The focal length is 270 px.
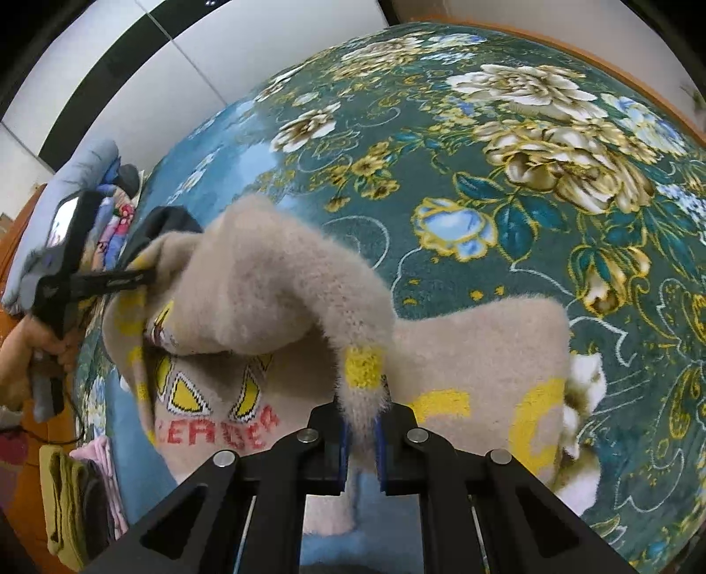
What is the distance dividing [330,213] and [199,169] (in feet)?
1.88

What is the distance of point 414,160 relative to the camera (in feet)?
0.93

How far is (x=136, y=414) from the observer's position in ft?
1.11

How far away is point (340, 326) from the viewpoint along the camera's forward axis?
0.10 m

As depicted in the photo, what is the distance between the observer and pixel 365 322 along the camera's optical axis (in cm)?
9.5

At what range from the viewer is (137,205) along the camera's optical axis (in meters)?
0.82

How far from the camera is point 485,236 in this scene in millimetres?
214

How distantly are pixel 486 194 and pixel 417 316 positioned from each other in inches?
5.70

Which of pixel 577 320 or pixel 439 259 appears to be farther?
pixel 439 259

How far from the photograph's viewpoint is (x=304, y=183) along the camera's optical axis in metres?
0.35

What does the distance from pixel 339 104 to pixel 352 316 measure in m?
0.52

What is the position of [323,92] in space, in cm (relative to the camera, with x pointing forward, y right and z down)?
(48.9, -7.6, -50.9)

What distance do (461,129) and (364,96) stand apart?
24.7 cm

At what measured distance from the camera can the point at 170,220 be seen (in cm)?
37.6

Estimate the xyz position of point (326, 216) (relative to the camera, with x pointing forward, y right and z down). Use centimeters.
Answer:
(30.1, -3.4, -10.6)

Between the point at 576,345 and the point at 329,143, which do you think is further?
the point at 329,143

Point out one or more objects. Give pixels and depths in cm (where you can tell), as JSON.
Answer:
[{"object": "beige fuzzy sweater", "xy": [274, 283]}, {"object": "teal floral bedspread", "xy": [552, 186], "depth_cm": 20.2}]

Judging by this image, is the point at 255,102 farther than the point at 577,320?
Yes
